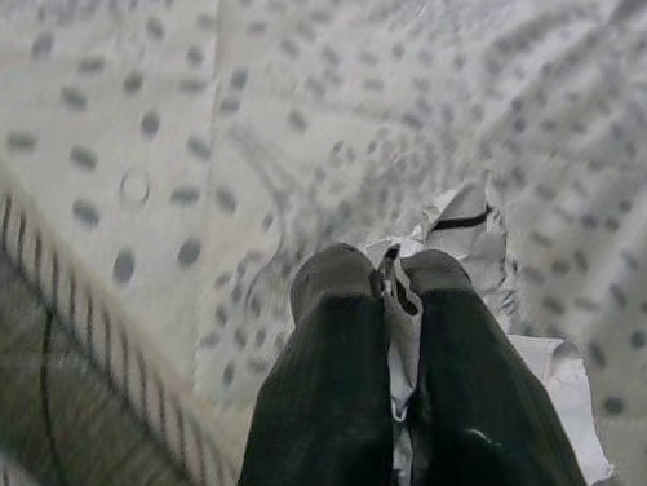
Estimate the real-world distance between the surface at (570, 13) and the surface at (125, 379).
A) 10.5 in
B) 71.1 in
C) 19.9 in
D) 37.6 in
A)
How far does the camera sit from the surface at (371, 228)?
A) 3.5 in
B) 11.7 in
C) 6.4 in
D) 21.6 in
C)
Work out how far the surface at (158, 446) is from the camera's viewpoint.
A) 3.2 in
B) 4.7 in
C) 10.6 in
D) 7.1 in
B)
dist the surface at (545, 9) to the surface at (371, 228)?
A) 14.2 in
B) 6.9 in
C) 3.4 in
B)
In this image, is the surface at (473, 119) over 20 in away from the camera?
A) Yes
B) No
B)
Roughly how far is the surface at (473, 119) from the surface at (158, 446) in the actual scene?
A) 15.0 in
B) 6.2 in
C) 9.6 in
B)
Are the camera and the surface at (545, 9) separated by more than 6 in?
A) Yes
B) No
A)
